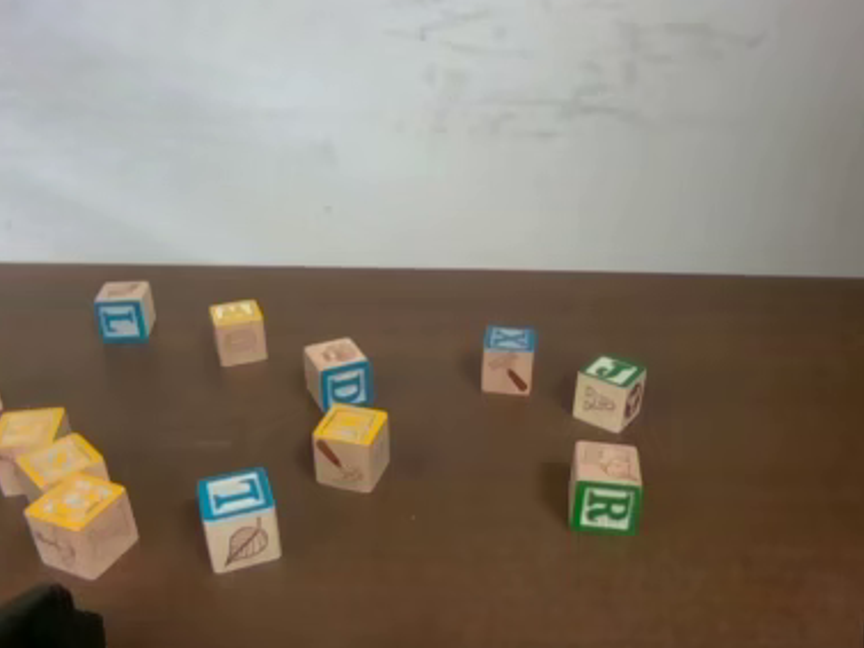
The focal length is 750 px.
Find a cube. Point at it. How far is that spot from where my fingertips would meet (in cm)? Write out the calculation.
Where the fingertips would meet: pixel (443, 632), depth ≈ 9.5 cm
Cube: pixel (234, 495), depth ≈ 32.5 cm
Ahead = object depth - fingertip depth = 32.5 - 9.5 = 23.0 cm
Right of the fingertips ≈ -9.1 cm
Down from the fingertips ≈ 2.5 cm
Total distance = √(ahead² + right² + down²) = √(23.0² + (-9.1)² + 2.5²) = 24.9 cm
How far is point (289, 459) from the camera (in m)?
0.400
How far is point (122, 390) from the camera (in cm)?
45.7
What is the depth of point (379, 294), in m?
0.586
